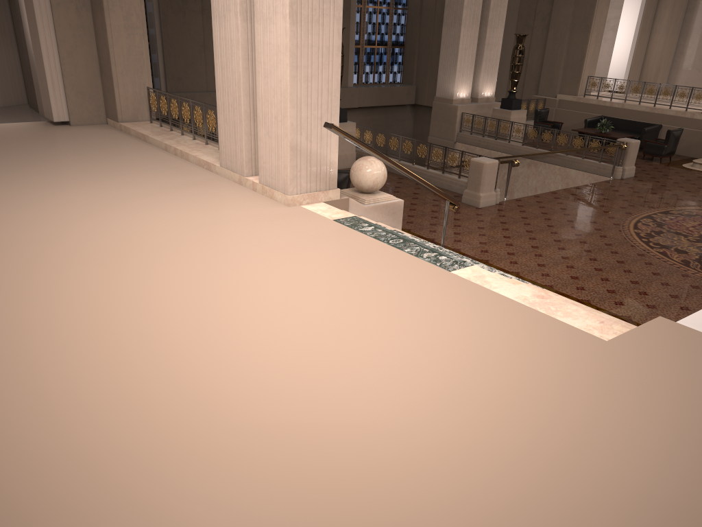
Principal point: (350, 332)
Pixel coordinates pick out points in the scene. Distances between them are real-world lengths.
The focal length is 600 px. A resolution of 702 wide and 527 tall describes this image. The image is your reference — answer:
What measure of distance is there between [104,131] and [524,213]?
7669 mm

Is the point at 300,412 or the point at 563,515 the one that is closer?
the point at 563,515

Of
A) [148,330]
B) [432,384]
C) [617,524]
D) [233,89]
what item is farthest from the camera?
[233,89]

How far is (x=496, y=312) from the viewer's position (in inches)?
186

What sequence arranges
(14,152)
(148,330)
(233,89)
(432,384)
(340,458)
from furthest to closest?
1. (14,152)
2. (233,89)
3. (148,330)
4. (432,384)
5. (340,458)

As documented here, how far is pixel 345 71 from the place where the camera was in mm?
22088

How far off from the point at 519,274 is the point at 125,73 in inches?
308

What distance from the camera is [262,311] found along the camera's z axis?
4.56m

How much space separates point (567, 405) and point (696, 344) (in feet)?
4.85

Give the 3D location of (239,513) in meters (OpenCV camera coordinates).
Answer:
(-0.50, 0.81, 2.70)

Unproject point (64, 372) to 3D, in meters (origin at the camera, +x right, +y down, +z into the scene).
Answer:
(-1.75, 0.24, 3.68)

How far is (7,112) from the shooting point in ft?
52.2

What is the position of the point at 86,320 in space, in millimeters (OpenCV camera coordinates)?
(-1889, -91, 4306)

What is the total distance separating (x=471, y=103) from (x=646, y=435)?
1571cm

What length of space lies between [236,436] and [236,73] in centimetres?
555

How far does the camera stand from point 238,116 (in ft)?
24.7

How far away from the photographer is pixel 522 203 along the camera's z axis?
37.4 feet

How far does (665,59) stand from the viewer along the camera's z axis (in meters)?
21.3

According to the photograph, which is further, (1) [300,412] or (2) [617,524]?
(1) [300,412]

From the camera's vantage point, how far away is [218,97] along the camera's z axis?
7.79 m

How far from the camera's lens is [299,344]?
4.12 meters

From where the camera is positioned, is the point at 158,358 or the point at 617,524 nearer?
the point at 617,524

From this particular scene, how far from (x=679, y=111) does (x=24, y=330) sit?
1785cm
